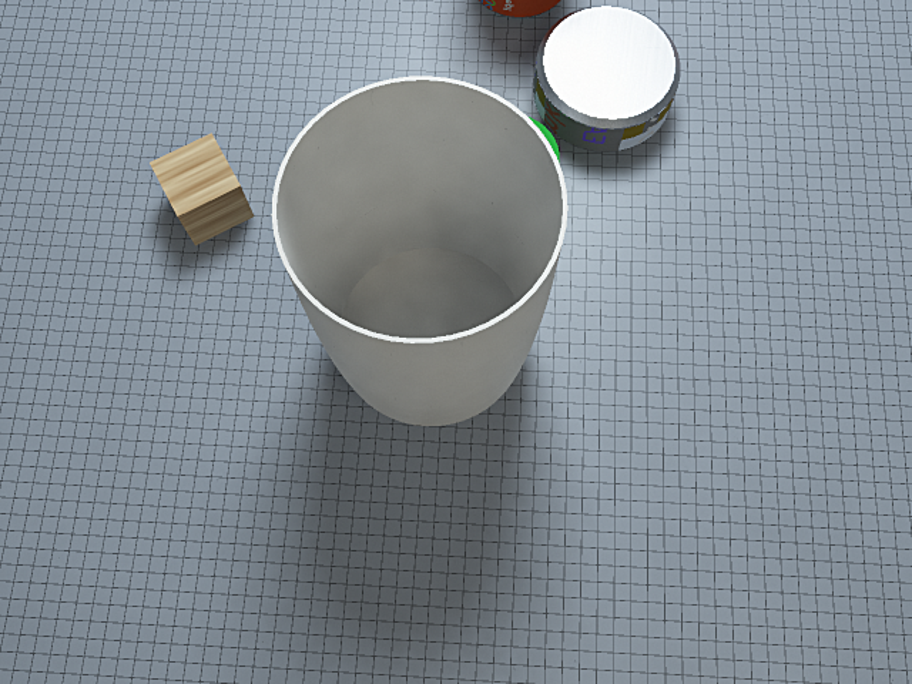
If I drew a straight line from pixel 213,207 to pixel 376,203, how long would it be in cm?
approx. 10.2 cm
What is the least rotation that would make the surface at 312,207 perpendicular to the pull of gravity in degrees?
approx. 89 deg
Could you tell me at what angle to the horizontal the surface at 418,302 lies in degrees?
approx. 0 deg
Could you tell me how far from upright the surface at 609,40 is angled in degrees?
approx. 90 deg
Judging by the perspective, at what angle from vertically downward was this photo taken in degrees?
approx. 19 deg
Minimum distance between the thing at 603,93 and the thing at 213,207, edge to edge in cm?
approx. 18.3 cm
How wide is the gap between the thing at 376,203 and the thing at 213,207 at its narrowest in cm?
approx. 7.1 cm
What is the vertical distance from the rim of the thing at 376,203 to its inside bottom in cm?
approx. 16.1 cm
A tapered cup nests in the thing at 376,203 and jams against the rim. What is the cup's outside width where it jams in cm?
approx. 11.8 cm
